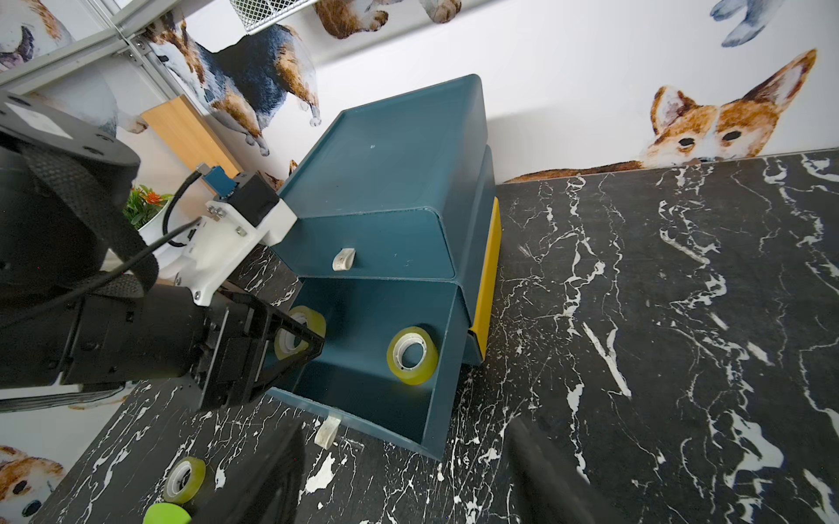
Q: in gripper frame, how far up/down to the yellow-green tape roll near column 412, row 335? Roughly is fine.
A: 10 centimetres down
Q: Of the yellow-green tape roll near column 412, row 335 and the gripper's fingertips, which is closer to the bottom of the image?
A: The gripper's fingertips
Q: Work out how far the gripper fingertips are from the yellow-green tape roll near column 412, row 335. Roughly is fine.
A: About 20 centimetres
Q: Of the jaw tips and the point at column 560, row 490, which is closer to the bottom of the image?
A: The point at column 560, row 490
